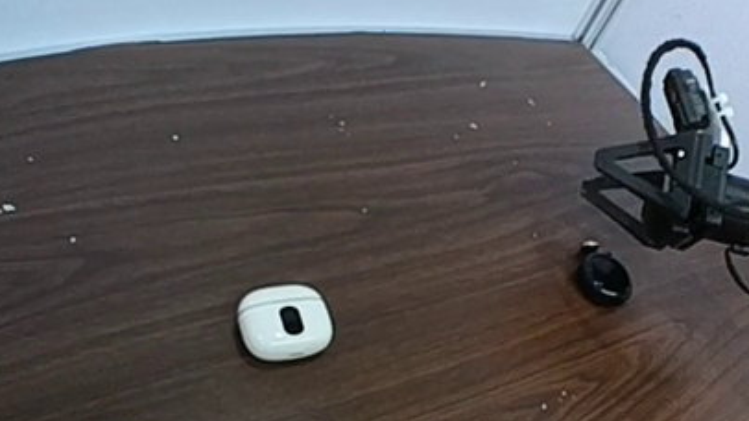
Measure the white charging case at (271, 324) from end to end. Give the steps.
Actual size: about 5.2 cm
Edges: (241, 330), (328, 315)
Apparent size = sqrt((328 - 241)^2 + (330 - 315)^2) = 88 px
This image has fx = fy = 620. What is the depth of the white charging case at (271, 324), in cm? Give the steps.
Depth = focal length * actual size / apparent size = 620 * 5.2 / 88 = 36.6 cm
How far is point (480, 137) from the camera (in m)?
0.570
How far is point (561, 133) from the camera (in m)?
0.628
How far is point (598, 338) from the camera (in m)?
0.459
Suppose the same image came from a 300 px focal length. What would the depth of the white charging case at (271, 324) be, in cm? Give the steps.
Depth = focal length * actual size / apparent size = 300 * 5.2 / 88 = 17.7 cm
